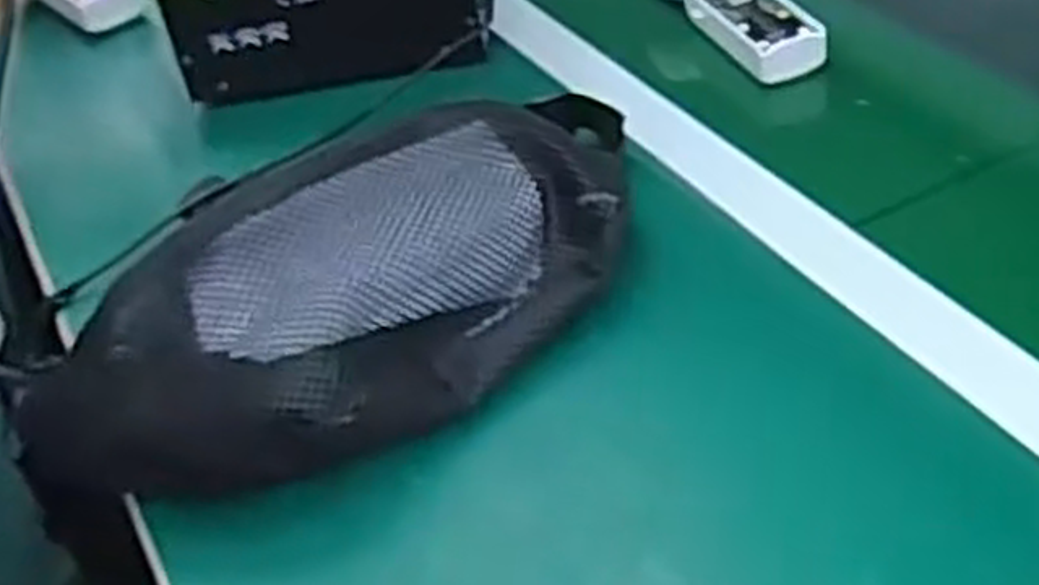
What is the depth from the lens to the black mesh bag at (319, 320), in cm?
56.8
